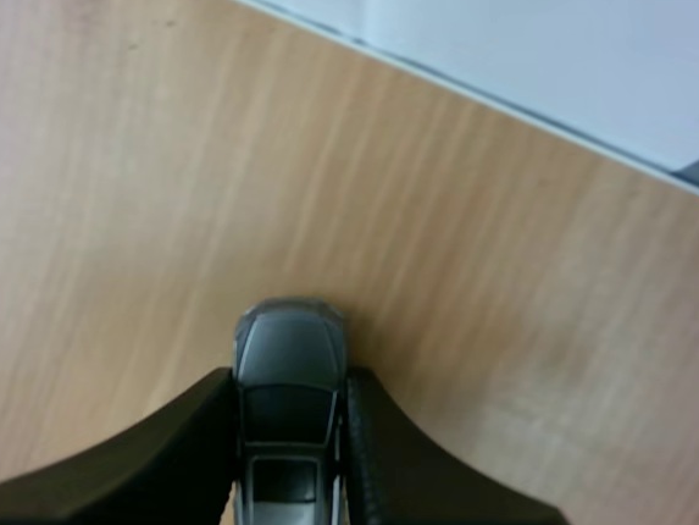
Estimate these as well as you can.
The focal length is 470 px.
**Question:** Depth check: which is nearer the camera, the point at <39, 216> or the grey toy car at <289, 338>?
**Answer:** Going with the grey toy car at <289, 338>.

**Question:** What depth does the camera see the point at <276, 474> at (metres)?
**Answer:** About 0.102 meters from the camera.

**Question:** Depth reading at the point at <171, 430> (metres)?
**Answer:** It's about 0.079 meters away.

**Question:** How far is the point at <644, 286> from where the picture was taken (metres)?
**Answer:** 0.115 meters.

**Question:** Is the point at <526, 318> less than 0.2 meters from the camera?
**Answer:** Yes

